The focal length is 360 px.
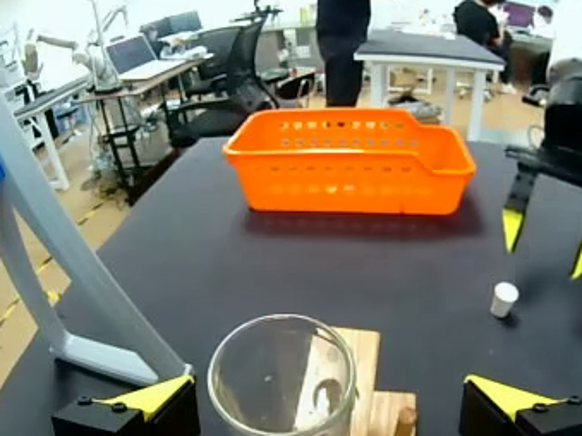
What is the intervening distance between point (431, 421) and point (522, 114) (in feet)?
12.51

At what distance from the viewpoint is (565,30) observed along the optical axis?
25.8cm

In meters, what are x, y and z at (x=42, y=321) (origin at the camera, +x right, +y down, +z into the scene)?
(-0.230, 0.087, 0.267)

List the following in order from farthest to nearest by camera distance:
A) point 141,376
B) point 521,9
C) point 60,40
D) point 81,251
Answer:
point 521,9
point 60,40
point 141,376
point 81,251

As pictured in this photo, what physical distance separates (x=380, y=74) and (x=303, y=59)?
2.28 meters

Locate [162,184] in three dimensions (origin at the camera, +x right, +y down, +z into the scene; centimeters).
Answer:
(-21.1, -5.7, 57.0)

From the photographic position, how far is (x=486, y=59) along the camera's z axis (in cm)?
143.5

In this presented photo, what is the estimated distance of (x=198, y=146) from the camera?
681mm

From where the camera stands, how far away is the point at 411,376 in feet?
0.82

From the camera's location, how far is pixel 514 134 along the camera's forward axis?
2.25m

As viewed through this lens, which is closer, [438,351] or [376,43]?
[438,351]

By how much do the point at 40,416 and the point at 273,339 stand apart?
30.2 cm

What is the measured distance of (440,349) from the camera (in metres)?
0.27

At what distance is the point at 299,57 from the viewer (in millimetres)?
3663

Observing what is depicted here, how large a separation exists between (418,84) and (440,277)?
395.9cm

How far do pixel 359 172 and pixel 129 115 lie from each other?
2556 millimetres

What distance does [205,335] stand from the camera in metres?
0.31

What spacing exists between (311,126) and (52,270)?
1.87m

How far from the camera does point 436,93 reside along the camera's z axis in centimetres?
358.9

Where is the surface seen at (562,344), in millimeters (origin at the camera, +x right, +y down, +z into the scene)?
(238, 108, 242)

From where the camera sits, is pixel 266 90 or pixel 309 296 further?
pixel 266 90

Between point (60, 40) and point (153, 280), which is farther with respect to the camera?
point (60, 40)

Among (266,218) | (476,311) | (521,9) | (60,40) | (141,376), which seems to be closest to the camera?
(141,376)
